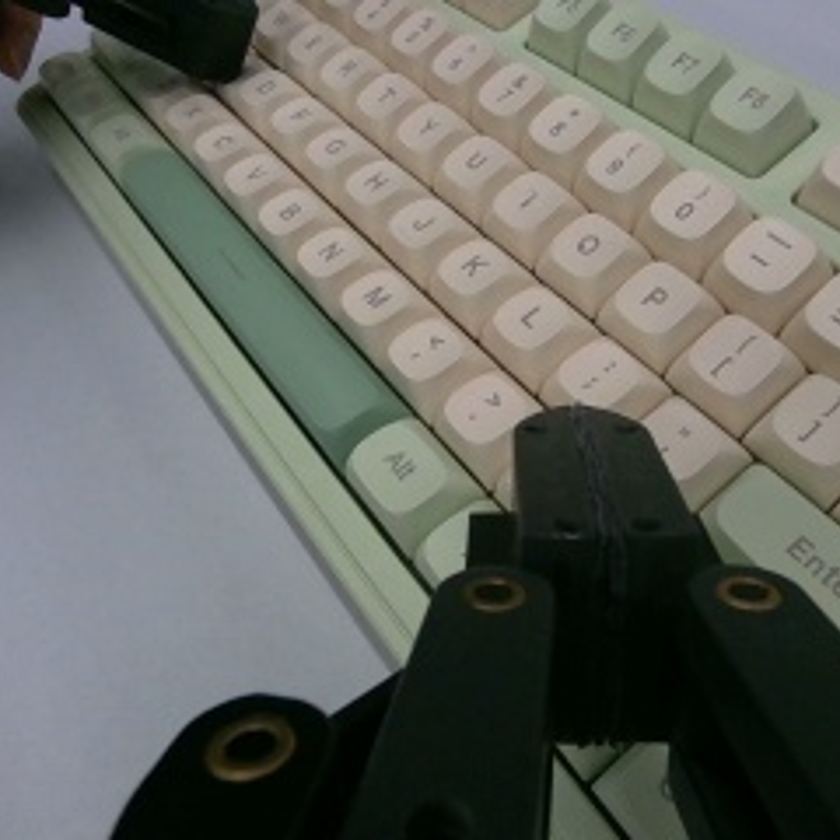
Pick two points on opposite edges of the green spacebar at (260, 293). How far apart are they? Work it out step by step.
Actual size ≈ 1.7 cm
Edges: (224, 322), (285, 274)
Size in pixels = √((285 - 224)² + (322 - 274)²) = 78 px
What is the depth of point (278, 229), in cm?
17.3
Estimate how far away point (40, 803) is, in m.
0.146
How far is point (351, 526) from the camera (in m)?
0.138
